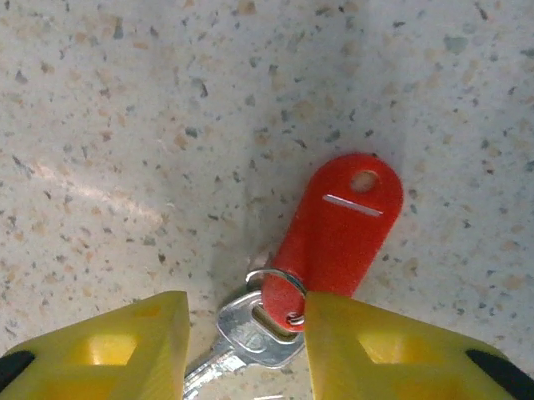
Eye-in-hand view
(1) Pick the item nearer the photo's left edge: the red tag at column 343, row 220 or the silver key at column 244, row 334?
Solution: the silver key
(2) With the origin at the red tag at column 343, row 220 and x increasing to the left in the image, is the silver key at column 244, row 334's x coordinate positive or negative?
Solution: positive
